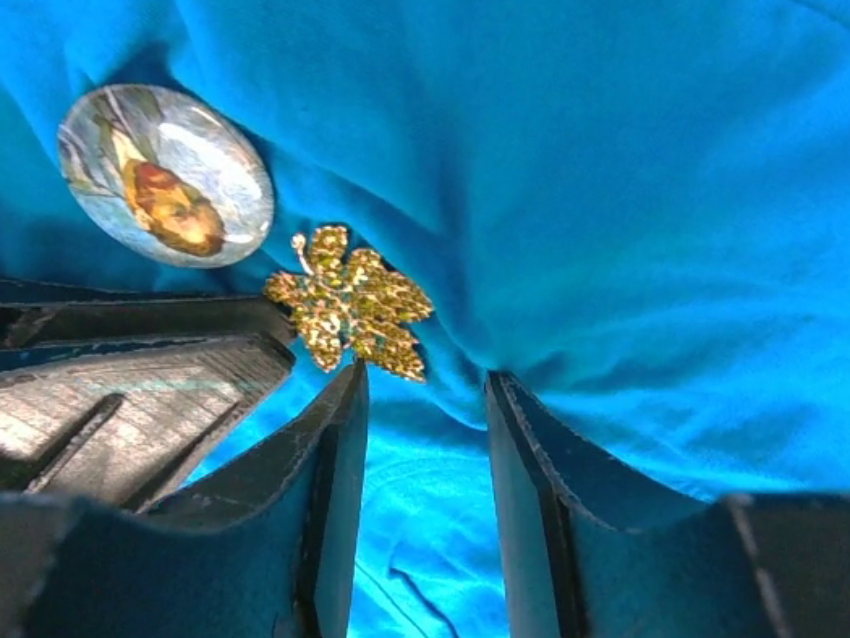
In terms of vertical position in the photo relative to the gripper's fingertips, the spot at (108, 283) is further up.
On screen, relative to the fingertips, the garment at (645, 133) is higher.
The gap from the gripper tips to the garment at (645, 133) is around 0.08 m.
